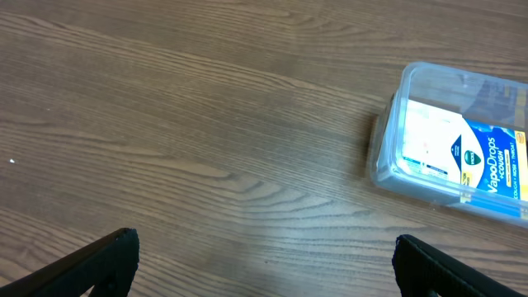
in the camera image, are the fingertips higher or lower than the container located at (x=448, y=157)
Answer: Lower
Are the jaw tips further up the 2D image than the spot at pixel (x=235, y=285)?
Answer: Yes
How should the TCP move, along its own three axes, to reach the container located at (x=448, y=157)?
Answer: Right: 21.5 cm, down: 7.4 cm, forward: 20.6 cm
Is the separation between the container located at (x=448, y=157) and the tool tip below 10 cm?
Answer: No
